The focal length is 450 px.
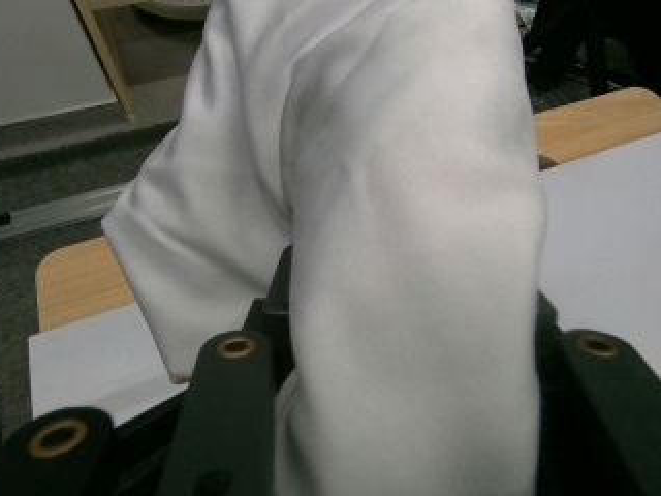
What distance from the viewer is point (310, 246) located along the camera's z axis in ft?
0.262

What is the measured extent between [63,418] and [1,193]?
4.746ft

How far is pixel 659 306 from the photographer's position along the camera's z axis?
41.1 cm

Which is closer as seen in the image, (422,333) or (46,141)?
(422,333)

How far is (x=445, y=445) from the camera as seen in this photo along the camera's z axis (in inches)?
2.68

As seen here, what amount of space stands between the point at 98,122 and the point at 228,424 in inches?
59.36

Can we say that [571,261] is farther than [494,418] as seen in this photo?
Yes

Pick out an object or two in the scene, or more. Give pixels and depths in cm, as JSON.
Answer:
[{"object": "white cloth", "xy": [389, 236], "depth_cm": 7.5}]

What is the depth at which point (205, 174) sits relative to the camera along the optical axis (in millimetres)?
136

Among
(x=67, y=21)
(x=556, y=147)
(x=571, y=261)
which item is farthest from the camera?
(x=67, y=21)

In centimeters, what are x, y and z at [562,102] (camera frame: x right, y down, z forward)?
(80.5, -50.4, 152.5)

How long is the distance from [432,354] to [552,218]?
1.475 feet

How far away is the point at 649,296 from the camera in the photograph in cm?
41.7

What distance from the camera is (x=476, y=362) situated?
69 millimetres

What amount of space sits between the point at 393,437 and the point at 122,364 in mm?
349

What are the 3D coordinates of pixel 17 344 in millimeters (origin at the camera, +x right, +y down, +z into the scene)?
(-684, 210, 990)

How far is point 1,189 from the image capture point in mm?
1228

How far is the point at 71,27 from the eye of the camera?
1.120 metres
